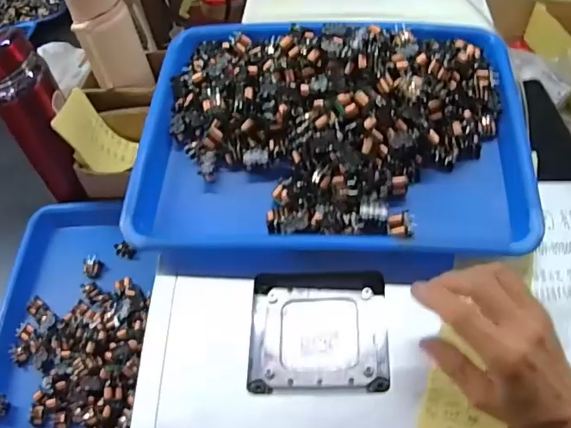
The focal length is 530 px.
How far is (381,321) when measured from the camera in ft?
1.214

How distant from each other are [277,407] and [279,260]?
113mm

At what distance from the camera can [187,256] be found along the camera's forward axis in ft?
1.324

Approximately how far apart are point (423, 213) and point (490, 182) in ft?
0.224

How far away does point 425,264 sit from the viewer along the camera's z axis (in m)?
0.388

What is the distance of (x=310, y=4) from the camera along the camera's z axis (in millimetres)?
588

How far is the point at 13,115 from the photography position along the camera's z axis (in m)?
0.526

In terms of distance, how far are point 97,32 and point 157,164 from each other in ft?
0.756

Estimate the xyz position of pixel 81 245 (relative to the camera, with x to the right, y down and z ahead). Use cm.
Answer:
(-24.7, 3.6, 60.3)

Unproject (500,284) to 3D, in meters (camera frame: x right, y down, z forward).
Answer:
(0.125, 0.040, 0.287)

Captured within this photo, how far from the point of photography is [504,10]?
0.681 m

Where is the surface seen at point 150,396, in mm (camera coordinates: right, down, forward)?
(-94, 127, 345)

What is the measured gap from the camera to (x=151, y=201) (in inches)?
17.35

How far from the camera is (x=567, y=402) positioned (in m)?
0.262

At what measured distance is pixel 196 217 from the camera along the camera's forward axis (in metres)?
0.433
